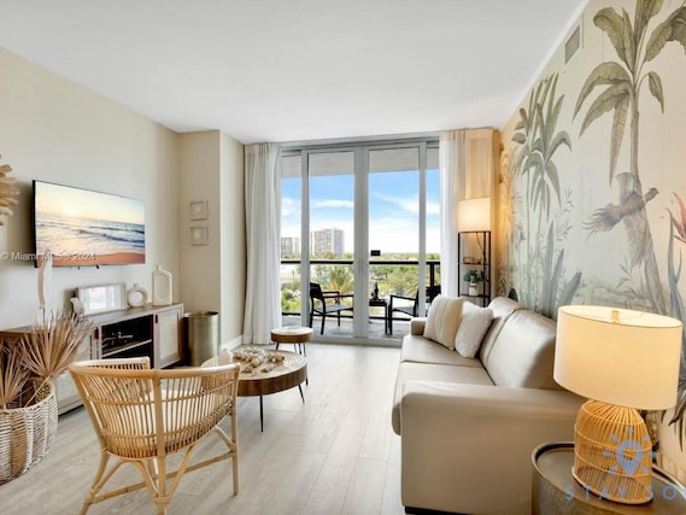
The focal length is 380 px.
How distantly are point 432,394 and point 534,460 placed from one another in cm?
46

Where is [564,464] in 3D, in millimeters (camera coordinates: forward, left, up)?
(1371, -783, -734)

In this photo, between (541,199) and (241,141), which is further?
(241,141)

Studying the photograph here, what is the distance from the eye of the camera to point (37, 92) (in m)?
2.79

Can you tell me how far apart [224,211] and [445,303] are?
2.74 metres

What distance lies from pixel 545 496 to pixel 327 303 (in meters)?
3.89

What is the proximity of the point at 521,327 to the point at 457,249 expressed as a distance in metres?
2.21

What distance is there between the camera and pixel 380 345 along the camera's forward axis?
4861 millimetres

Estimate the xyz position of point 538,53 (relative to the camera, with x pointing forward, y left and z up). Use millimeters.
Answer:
(2745, -1382, 1446)

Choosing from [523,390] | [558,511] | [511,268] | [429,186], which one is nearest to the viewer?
[558,511]

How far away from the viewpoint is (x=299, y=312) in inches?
205

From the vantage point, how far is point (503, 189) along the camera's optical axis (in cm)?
420

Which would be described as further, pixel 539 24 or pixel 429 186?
pixel 429 186

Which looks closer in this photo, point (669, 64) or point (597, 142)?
point (669, 64)

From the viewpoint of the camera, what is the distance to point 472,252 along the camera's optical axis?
450cm

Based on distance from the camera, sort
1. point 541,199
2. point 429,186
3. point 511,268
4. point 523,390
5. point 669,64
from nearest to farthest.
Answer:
point 669,64 < point 523,390 < point 541,199 < point 511,268 < point 429,186

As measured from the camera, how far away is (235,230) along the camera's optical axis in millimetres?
4780

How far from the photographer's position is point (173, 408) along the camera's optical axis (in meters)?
1.63

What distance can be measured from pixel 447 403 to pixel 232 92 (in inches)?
119

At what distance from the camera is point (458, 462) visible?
1.69 m

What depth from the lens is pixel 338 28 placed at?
2.40 meters

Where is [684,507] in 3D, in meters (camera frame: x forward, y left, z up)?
(1.16, -1.01, -0.74)

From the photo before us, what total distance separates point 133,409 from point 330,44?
2.43 m
